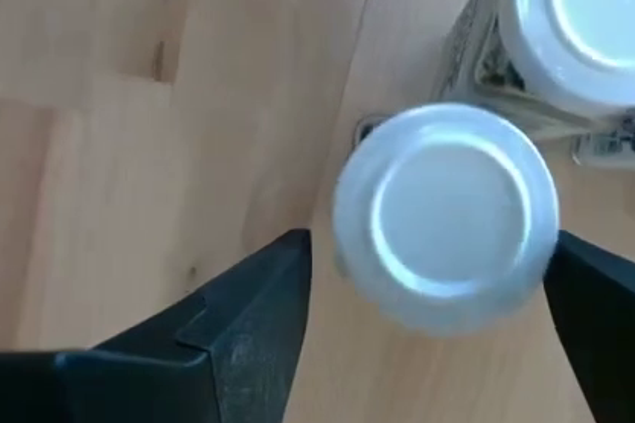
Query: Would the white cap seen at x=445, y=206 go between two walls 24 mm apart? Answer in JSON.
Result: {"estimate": false}
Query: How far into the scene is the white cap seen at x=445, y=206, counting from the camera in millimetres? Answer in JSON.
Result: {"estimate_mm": 96}
